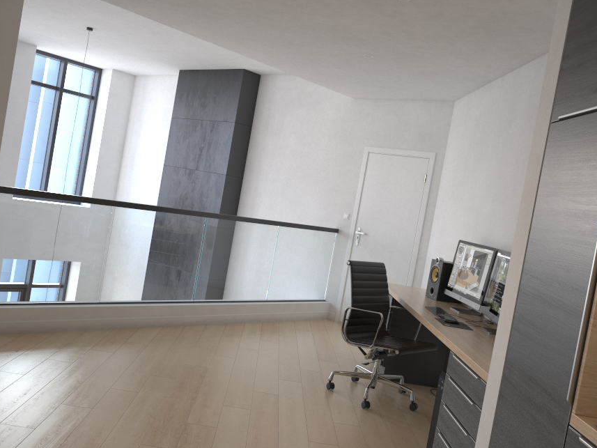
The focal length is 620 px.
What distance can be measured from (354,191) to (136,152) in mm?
4856

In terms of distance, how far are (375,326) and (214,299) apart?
203 cm

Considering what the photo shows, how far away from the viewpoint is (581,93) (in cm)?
237

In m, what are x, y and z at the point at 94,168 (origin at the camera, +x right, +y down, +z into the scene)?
(-3.51, -0.95, 10.71)

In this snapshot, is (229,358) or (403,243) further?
(403,243)

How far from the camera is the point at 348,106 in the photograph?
758 cm

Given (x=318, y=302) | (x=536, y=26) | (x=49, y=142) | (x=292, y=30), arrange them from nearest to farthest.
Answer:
(x=536, y=26) < (x=292, y=30) < (x=318, y=302) < (x=49, y=142)

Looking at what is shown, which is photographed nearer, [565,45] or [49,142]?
[565,45]

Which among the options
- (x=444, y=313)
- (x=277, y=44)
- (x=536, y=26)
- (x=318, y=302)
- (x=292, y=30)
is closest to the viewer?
(x=536, y=26)

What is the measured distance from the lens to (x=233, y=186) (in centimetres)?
867

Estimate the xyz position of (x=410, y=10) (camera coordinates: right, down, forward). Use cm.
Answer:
(72, -137, 392)

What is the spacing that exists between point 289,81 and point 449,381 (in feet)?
18.9

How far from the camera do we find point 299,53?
5686 millimetres

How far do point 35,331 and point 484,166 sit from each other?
3.89 meters

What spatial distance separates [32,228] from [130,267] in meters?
0.96

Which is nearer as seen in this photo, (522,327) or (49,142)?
(522,327)

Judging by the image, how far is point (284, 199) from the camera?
322 inches

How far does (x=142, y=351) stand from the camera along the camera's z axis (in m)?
4.86

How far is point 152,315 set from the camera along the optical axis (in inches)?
223

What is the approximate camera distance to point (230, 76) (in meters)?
8.65

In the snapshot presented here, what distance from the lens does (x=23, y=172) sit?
404 inches

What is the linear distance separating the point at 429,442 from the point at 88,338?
110 inches

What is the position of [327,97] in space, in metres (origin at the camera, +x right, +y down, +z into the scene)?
(0.37, -1.61, 7.83)
